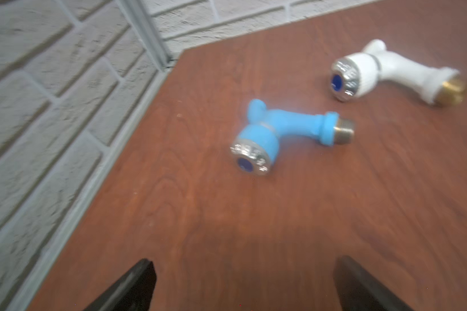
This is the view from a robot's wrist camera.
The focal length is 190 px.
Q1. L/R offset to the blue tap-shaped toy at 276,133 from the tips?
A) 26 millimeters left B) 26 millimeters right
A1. B

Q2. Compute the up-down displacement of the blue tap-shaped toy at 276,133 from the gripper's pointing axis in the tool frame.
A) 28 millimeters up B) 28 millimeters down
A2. A

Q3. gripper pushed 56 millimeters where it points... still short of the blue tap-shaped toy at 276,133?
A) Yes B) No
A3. A

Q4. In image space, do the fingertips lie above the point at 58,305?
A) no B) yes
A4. B

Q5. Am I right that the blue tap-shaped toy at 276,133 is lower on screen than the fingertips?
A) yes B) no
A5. B

